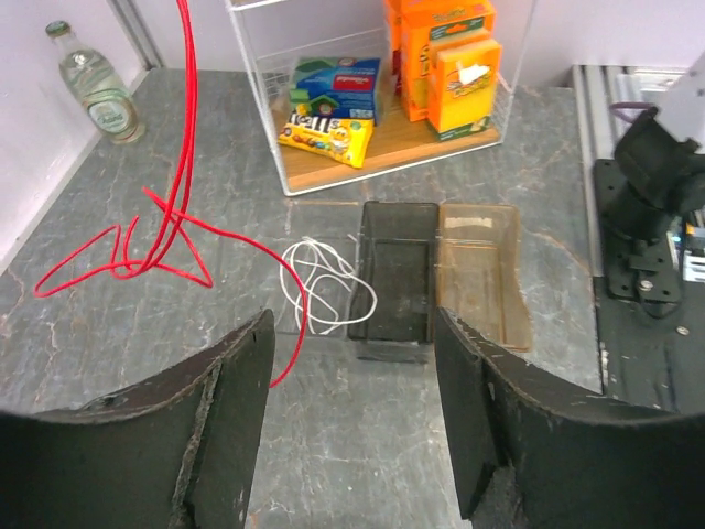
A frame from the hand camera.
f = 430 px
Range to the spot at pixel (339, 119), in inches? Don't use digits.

Twenty-two inches

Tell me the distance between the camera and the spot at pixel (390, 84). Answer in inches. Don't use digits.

Twenty-three inches

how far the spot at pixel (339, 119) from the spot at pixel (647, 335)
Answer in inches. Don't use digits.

Seventeen inches

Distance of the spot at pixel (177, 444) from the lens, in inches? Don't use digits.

Three inches

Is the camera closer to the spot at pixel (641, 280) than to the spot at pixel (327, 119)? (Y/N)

Y

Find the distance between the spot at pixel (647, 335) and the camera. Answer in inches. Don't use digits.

Seventeen inches

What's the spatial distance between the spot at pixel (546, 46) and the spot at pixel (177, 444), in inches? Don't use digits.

Thirty inches

